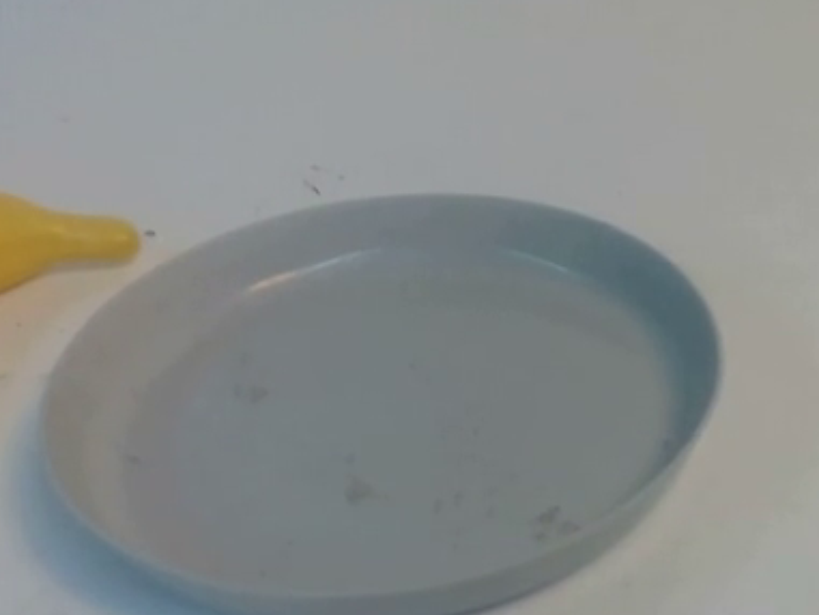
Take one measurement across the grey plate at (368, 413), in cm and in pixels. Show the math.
Physical span ≈ 17.9 cm
Edges: (48, 459), (718, 364)
Apparent span = √((718 - 48)² + (459 - 364)²) = 677 px
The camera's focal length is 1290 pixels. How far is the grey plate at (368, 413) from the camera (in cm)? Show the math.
Distance from the camera = focal length · physical span / apparent span = 1290 · 17.9 / 677 = 34.1 cm
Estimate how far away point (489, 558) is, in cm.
31.8
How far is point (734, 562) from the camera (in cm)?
32.0
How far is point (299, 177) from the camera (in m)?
0.473
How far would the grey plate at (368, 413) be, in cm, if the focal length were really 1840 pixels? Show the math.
Distance from the camera = focal length · physical span / apparent span = 1840 · 17.9 / 677 = 48.6 cm
